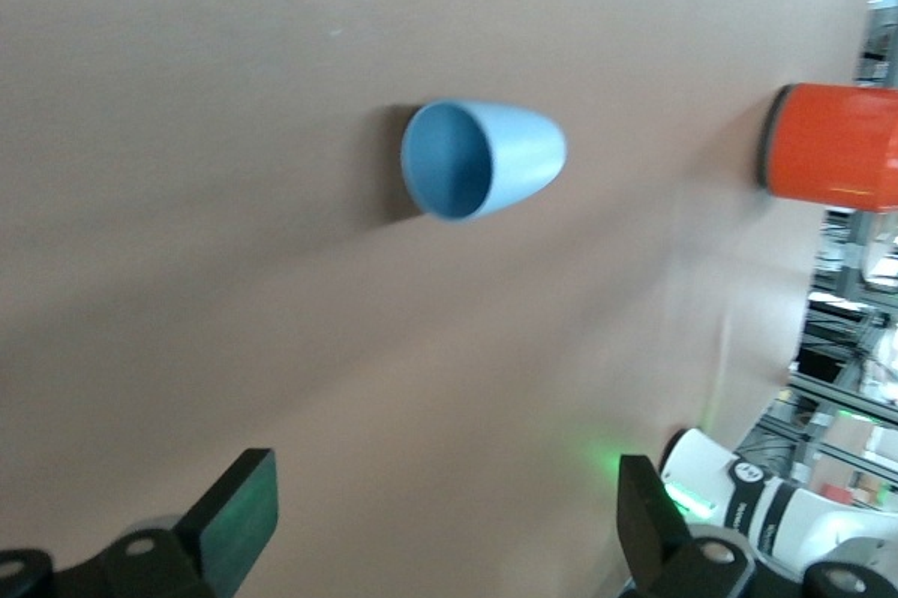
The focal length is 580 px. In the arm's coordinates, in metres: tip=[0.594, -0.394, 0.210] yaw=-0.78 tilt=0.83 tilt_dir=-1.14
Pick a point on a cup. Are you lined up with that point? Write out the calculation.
Cup: at (474, 156)
Going straight down, the gripper lands at: (175, 295)
Gap right in the picture ≈ 0.191 m
Gap up in the picture ≈ 0.050 m
Picture right, in the arm's axes = (cos(yaw), sin(yaw)) = (cos(-0.78), sin(-0.78)) = (0.711, -0.703)
Picture up, in the arm's axes = (-sin(yaw), cos(yaw)) = (0.703, 0.711)
Move = gap right * picture right + gap up * picture up = 0.191 * (0.711, -0.703) + 0.050 * (0.703, 0.711) = (0.171, -0.099) m
Goal = tip + move = (0.594, -0.394) + (0.171, -0.099) = (0.765, -0.493) m
Length of the move = sqrt(0.171^2 + (-0.099)^2) = 0.198 m
Lined up (within 0.02 m)? 0.198 >= 0.02, so no
